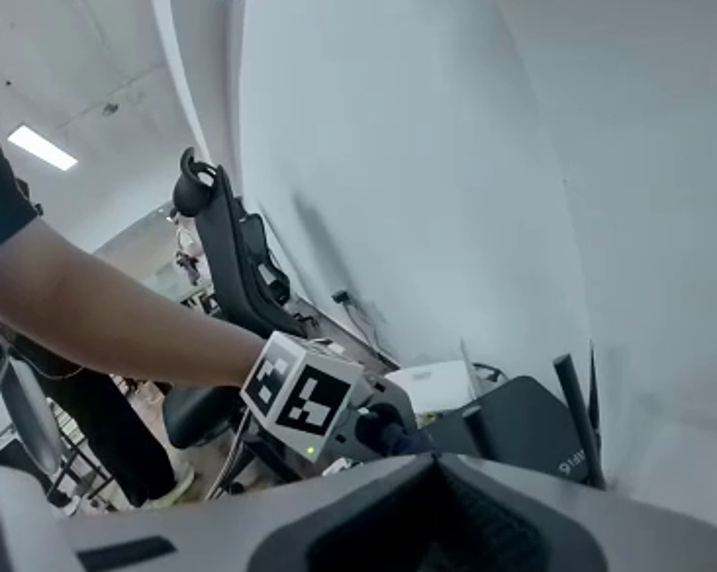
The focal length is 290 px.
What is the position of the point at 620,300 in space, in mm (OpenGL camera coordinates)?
(133, -5, -114)

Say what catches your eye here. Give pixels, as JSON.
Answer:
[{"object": "ceiling lamp", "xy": [40, 145]}]

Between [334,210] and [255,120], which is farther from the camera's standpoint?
[255,120]

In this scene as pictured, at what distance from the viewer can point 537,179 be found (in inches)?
10.00

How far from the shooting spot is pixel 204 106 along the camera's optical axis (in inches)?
53.37

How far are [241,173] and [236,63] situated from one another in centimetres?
137.5

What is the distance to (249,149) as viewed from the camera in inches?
59.01

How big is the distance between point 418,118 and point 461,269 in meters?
0.237

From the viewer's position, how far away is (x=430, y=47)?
28.5cm

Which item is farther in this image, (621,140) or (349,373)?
(349,373)

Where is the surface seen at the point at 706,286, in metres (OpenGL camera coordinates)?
(0.143, 0.003, -0.071)

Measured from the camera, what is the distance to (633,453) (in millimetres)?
137

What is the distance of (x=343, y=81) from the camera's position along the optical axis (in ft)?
1.522

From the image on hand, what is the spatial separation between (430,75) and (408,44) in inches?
1.99

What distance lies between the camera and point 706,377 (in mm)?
78

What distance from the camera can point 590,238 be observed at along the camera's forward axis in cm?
11.7

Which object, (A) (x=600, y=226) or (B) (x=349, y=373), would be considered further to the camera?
(B) (x=349, y=373)

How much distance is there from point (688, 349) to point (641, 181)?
8.9 cm
